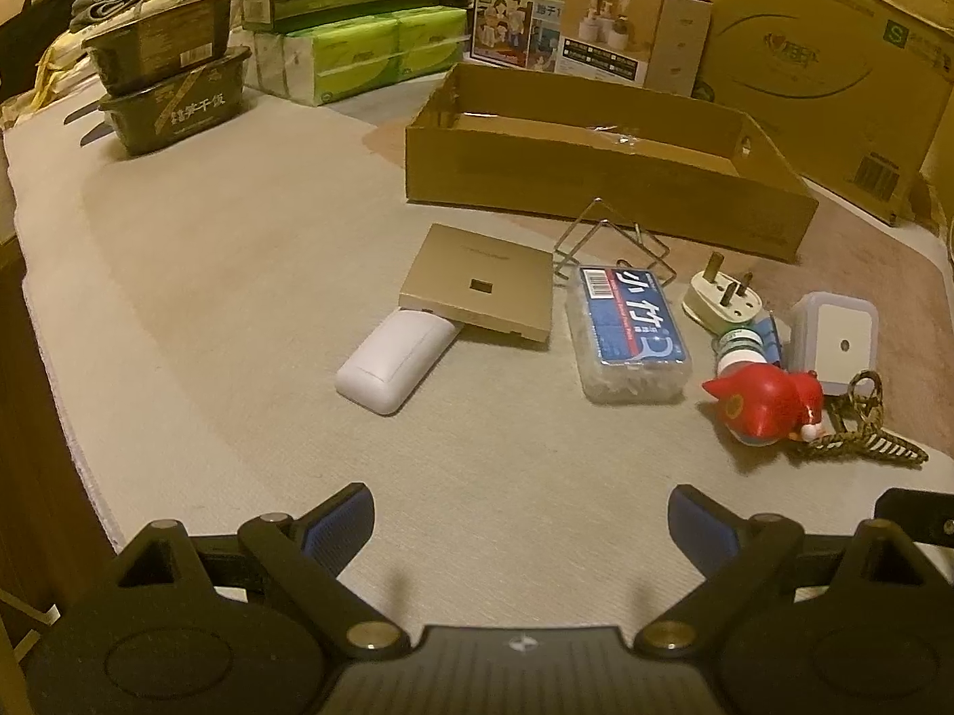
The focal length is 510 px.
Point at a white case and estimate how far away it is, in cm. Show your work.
Location: (394, 362)
Endpoints: (368, 336), (422, 380)
Apparent span = sqrt((422 - 368)^2 + (380 - 336)^2) = 70 px
Actual span: about 3.8 cm
Depth = focal length * actual span / apparent span = 510 * 3.8 / 70 = 27.7 cm
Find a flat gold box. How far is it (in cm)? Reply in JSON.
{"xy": [479, 285], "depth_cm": 29.4}
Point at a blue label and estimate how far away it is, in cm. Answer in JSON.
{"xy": [627, 333], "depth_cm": 26.7}
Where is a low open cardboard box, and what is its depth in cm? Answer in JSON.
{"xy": [603, 188], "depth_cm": 36.4}
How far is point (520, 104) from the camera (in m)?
0.510
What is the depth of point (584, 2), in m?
0.475
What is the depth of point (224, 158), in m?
0.427
